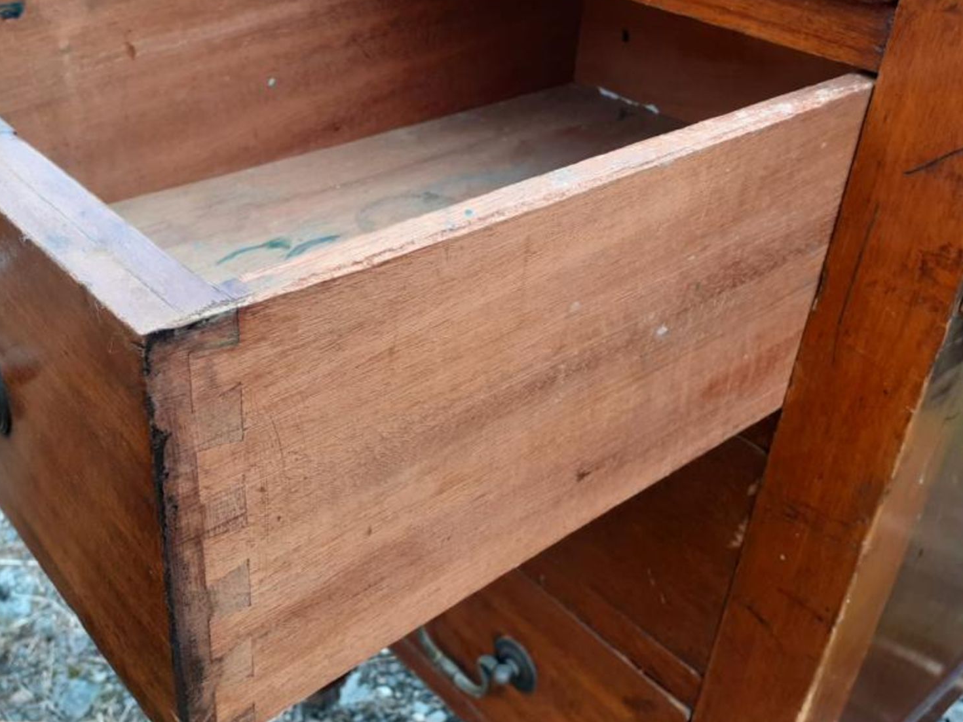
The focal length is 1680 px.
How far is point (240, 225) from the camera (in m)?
0.866
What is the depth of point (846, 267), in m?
0.717
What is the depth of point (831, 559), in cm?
78.9
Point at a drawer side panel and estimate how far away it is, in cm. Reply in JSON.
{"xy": [483, 389], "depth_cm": 58.4}
